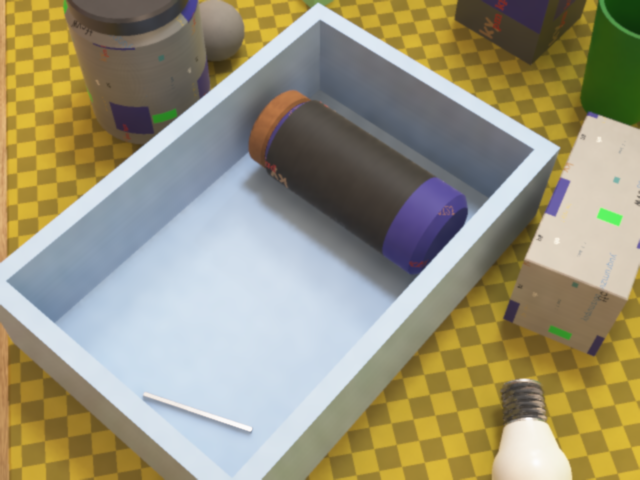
Of the ball at (221, 29) and the jar at (357, 180), the camera is closer to the jar.
Of the bulb at (527, 437) and the surface at (259, 204), the camera is closer to the bulb at (527, 437).
Of the surface at (248, 53) and the surface at (539, 325), the camera is closer to the surface at (539, 325).
